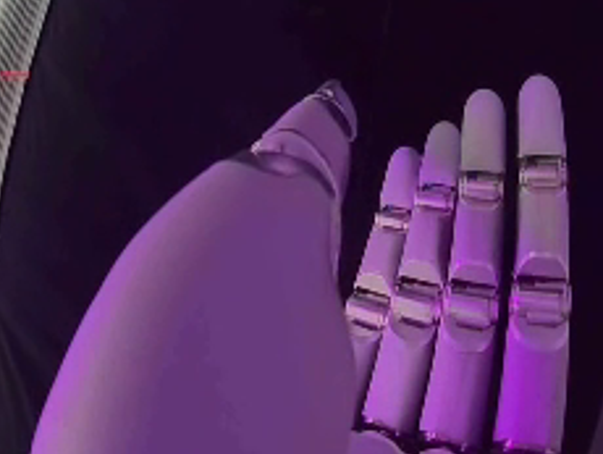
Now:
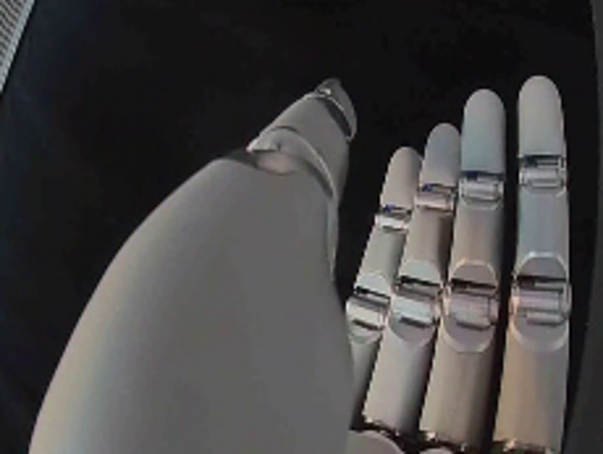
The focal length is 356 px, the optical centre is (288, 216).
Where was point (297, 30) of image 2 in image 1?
out of view
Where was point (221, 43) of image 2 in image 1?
[249, 12]
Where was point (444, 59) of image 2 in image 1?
[474, 27]
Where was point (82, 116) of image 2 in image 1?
[111, 89]
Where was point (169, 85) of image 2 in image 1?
[197, 55]
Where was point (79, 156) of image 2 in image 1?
[109, 128]
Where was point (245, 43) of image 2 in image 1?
[273, 12]
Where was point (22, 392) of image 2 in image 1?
[56, 361]
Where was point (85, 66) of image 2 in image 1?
[111, 40]
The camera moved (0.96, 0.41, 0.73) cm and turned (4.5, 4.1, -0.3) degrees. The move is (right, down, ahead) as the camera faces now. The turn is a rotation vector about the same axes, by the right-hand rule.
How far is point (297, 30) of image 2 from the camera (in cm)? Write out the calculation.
In image 1: out of view, so can't triangulate
Depth: about 64.4 cm
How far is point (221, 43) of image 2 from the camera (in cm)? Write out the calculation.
In image 1: (249, 12)
Lens distortion: too large to triangulate
Depth: about 69.7 cm
